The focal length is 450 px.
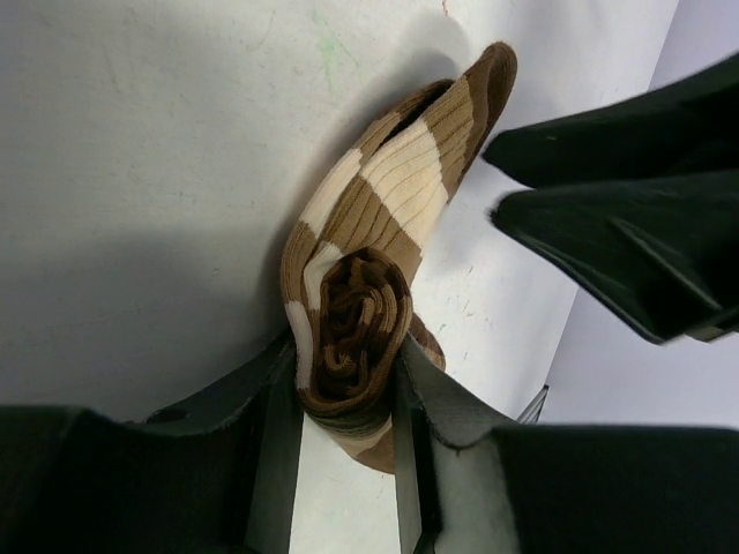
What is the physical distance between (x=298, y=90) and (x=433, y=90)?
0.164 feet

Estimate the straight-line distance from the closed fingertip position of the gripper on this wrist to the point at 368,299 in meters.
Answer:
0.026

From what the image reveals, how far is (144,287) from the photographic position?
10.1cm

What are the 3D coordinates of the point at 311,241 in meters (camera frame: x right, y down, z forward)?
(-0.016, -0.011, 0.127)

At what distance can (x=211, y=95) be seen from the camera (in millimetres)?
99

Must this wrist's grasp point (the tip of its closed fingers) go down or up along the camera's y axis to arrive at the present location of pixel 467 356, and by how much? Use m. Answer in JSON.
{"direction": "down", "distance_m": 0.037}

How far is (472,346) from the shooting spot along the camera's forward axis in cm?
32.9

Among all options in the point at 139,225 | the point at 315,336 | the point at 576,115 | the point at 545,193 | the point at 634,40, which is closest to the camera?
the point at 139,225

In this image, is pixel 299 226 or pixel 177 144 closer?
pixel 177 144

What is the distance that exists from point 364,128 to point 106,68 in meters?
0.081

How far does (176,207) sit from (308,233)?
0.037m

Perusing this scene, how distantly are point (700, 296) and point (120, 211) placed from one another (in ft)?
0.557

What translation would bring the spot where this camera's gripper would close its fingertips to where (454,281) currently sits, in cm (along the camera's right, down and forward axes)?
(5.5, -1.7, 10.6)

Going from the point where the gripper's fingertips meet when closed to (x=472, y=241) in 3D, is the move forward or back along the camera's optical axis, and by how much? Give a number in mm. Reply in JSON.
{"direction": "forward", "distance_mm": 110}

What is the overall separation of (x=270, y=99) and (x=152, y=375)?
0.245ft

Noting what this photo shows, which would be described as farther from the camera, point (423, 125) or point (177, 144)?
point (423, 125)

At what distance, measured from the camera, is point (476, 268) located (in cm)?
27.8

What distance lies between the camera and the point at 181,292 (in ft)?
0.361

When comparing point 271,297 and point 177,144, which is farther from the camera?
point 271,297

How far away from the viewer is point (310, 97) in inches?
4.83

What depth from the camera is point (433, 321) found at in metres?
0.251

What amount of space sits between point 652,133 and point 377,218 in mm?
109

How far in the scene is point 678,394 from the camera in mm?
672

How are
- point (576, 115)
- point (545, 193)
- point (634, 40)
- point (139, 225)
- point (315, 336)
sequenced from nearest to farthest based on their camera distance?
point (139, 225), point (315, 336), point (545, 193), point (576, 115), point (634, 40)

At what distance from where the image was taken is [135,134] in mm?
89

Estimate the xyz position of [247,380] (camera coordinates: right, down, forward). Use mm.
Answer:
(-26, 22, 98)

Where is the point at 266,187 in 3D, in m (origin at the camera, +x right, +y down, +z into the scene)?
(-0.027, -0.025, 0.121)
